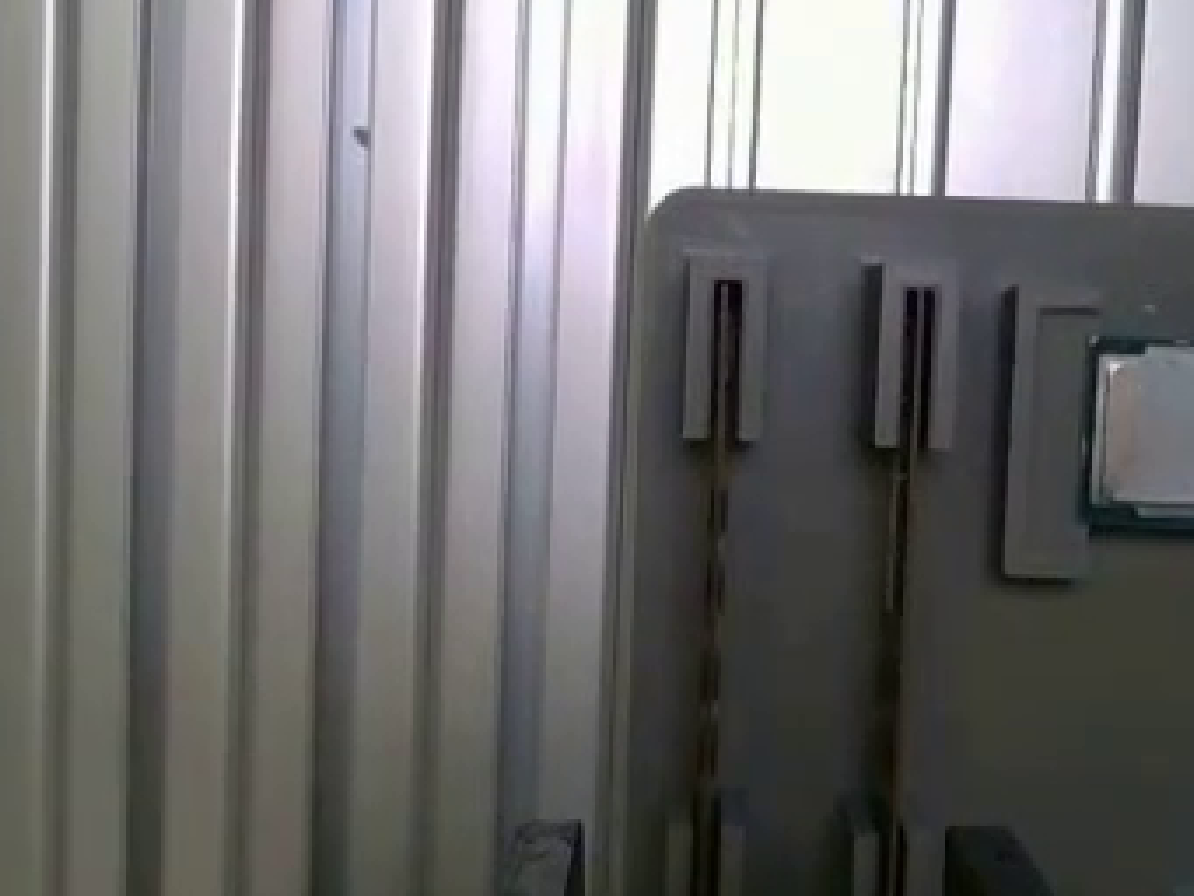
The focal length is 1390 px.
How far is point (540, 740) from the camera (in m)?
0.292
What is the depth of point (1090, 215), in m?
0.278
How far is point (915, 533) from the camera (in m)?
0.279
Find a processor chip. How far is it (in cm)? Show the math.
Pixel: (1174, 428)
Opposite edges: (1174, 525), (1180, 340)
Span in pixels = √((1180 - 1174)² + (525 - 340)²) = 185 px
Physical span ≈ 3.6 cm
Distance from the camera = focal length · physical span / span in pixels = 1390 · 3.6 / 185 = 27.0 cm
